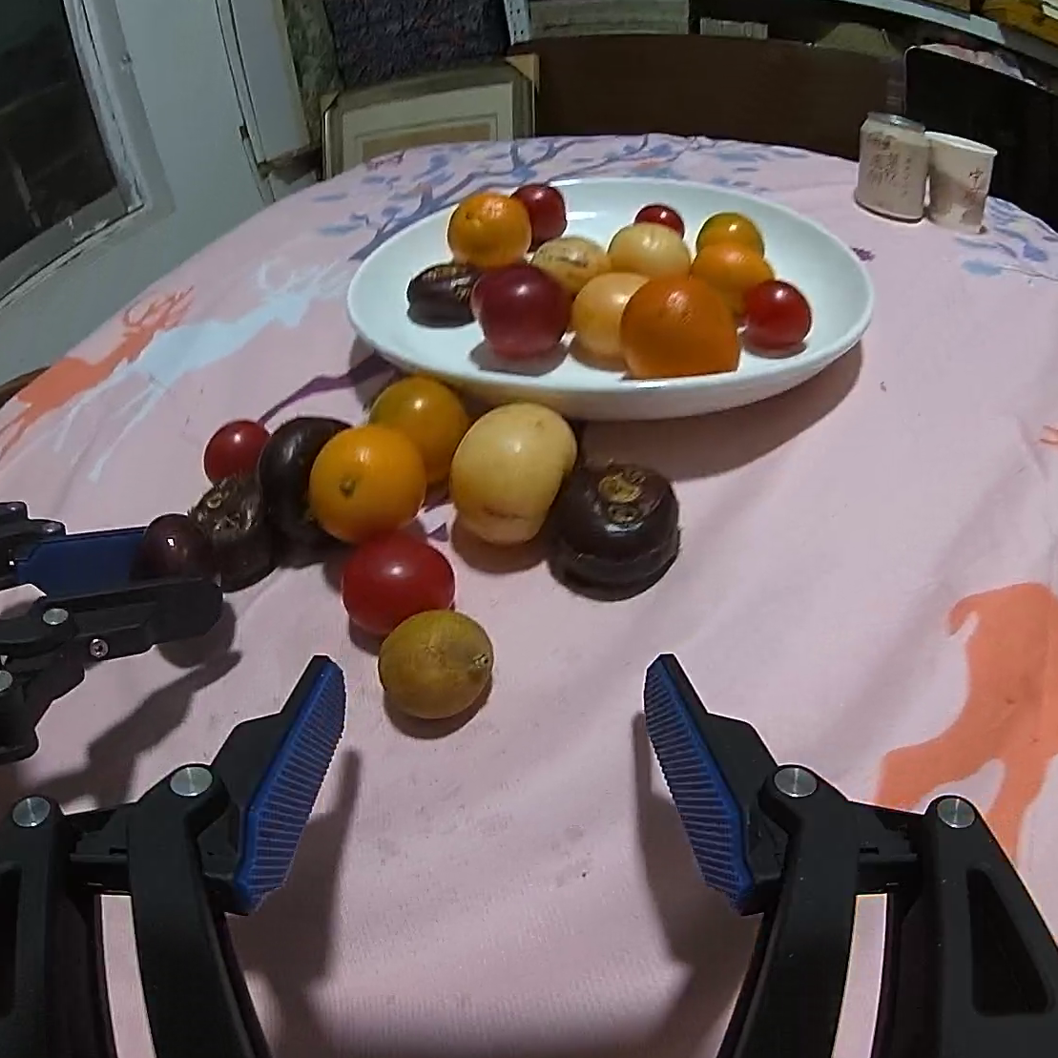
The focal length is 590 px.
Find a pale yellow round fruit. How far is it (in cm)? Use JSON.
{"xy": [517, 454], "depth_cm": 16.3}
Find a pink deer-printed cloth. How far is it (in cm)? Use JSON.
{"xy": [972, 561], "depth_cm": 14.2}
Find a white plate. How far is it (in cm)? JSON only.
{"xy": [803, 251], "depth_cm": 26.6}
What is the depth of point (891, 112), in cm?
82.3
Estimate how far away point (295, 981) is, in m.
0.10
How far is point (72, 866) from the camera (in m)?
0.06
